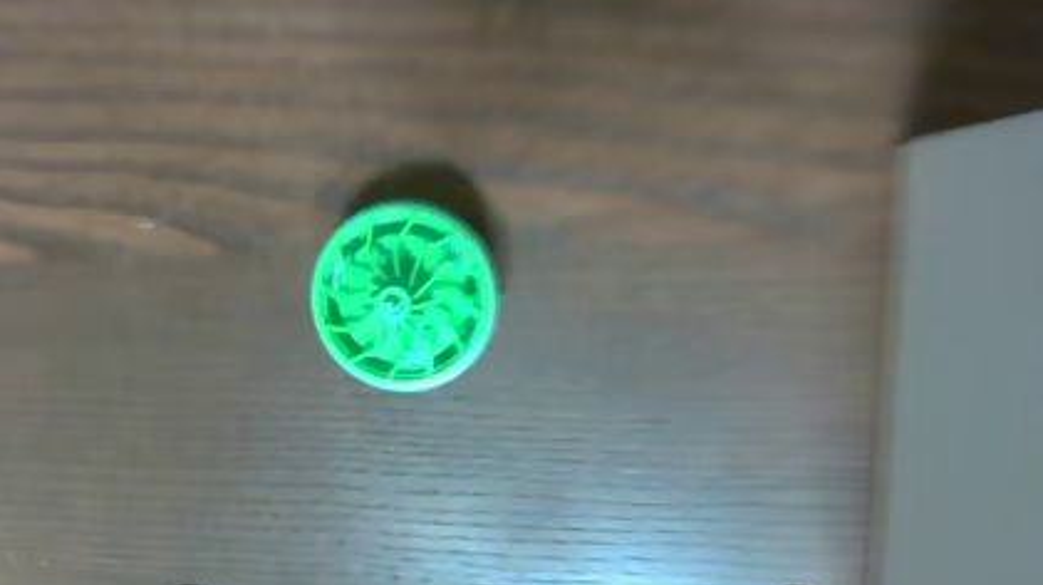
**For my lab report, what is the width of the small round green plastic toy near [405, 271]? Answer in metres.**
approx. 0.051 metres

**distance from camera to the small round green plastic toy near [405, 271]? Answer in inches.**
approx. 8.5 inches

